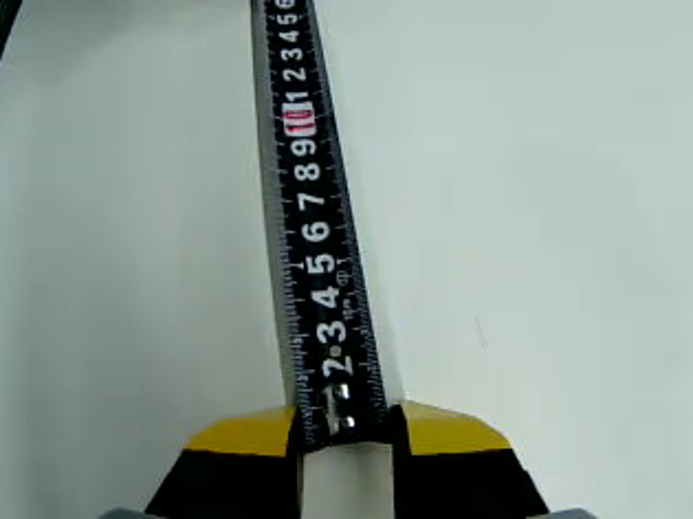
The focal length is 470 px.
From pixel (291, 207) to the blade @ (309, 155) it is 2 cm.
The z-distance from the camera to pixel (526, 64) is 17 cm.
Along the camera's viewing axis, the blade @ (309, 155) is 14 cm out.
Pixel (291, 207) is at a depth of 14 cm.
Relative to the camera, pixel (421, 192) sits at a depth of 15 cm.
